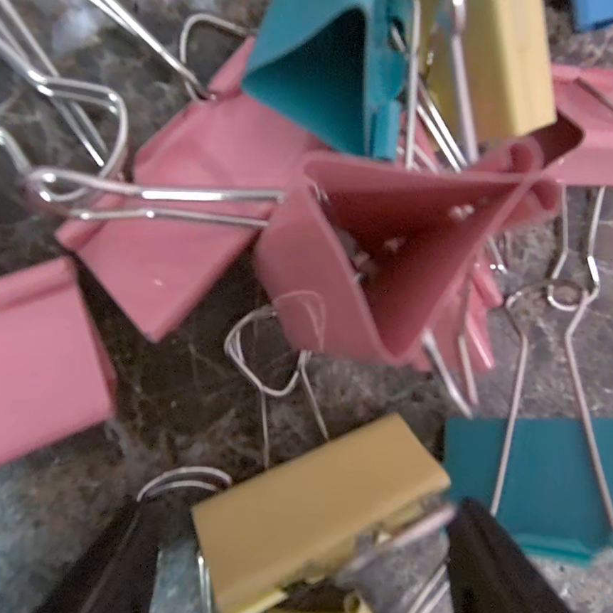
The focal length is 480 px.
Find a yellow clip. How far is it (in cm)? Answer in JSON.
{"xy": [281, 530], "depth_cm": 9.0}
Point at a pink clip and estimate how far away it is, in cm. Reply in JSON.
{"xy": [228, 144], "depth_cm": 8.3}
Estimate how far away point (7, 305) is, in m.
0.07
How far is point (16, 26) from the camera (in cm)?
8.3
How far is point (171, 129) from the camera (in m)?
0.09
